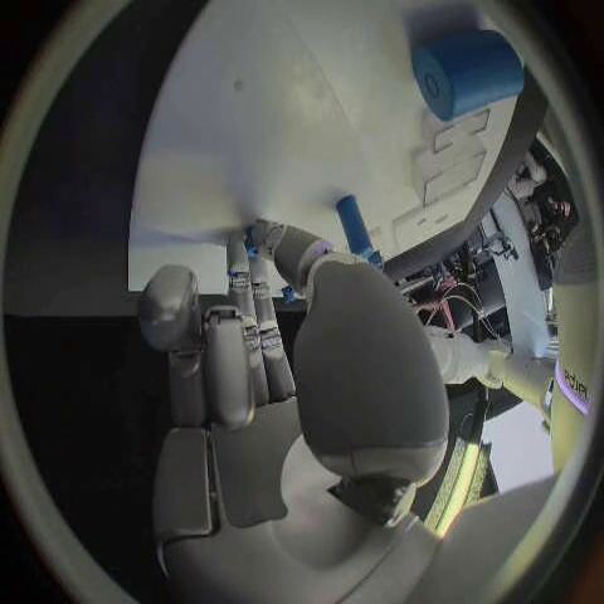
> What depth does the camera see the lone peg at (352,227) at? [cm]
About 11.0cm from the camera.
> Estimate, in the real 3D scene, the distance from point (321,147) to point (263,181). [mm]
Somewhere around 38mm.
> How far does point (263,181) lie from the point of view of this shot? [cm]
It's roughly 9.2cm from the lens.
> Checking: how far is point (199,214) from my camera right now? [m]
0.094m from the camera.
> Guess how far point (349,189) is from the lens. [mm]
Looks like 119mm.
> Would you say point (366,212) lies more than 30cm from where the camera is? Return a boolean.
False
